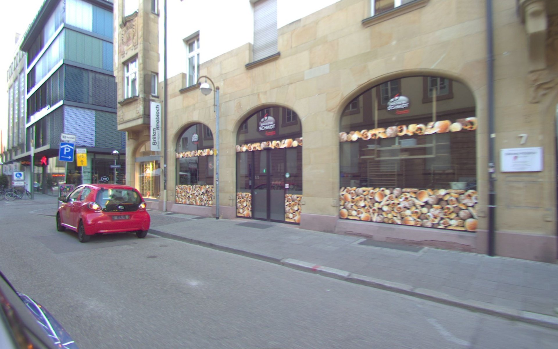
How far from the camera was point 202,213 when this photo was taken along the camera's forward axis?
11.2m

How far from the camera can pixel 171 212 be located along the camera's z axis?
1260 cm

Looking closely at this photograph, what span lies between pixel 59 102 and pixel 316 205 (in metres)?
26.6

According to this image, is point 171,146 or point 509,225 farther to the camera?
point 171,146

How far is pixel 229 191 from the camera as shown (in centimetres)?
1014

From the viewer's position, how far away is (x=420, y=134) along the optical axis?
6342mm

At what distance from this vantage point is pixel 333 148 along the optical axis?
24.5 feet

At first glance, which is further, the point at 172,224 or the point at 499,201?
the point at 172,224

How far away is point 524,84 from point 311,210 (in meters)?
5.00

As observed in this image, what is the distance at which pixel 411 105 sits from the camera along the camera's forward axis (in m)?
6.41

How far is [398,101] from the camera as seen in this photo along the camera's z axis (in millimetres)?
6614

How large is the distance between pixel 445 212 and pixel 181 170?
35.2ft

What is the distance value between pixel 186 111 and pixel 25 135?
3400cm

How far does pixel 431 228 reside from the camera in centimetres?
609

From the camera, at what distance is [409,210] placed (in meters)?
6.37

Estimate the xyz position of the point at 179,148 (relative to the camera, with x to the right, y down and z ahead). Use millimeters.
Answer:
(-4329, -1096, 13167)

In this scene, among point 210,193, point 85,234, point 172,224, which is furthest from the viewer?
point 210,193

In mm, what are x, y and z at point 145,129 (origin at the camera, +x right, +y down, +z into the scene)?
(-6107, -2032, 13709)

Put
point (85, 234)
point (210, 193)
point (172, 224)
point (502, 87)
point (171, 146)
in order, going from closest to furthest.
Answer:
point (502, 87)
point (85, 234)
point (172, 224)
point (210, 193)
point (171, 146)

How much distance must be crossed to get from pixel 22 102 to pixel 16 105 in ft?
13.8

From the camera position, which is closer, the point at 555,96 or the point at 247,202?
the point at 555,96

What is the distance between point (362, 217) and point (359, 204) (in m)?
0.32

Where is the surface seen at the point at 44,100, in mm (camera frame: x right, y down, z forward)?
(-22718, -6998, 28586)
